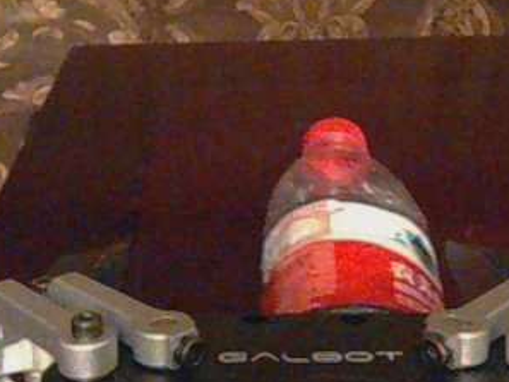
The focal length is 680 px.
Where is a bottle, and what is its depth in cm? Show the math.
Pixel: (345, 228)
Edges: (268, 217), (423, 215)
Apparent span = √((423 - 268)² + (217 - 215)²) = 155 px
True span ≈ 6.0 cm
Depth = focal length · true span / apparent span = 680 · 6.0 / 155 = 26.3 cm
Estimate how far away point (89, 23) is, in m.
1.229
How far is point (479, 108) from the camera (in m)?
0.439
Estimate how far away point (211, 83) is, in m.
0.482
